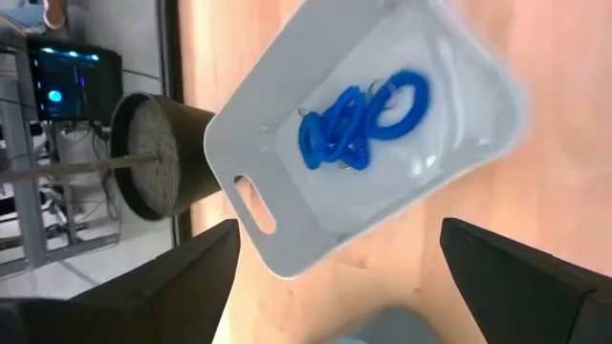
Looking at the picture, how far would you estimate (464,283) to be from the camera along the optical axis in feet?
0.30

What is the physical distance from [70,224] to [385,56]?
3383mm

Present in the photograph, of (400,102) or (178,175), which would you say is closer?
(400,102)

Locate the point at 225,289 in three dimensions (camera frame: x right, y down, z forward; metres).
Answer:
(-0.025, 0.035, 0.094)

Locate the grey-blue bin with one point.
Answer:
[449, 163]

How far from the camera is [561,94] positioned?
0.601 ft

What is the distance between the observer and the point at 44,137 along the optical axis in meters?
2.14

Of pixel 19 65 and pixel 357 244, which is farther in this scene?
pixel 19 65

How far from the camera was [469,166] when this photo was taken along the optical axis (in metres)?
0.17

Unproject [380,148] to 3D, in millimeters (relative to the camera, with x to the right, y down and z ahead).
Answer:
(57, -21, 249)

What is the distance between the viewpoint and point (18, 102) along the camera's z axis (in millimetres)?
1943

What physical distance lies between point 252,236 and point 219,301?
153mm

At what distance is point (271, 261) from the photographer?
235 mm

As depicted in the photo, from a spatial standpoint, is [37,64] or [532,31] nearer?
[532,31]

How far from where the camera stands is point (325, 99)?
26.8cm

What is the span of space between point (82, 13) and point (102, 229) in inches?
67.19

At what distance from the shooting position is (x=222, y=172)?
25.2 cm

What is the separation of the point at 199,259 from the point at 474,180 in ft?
0.66
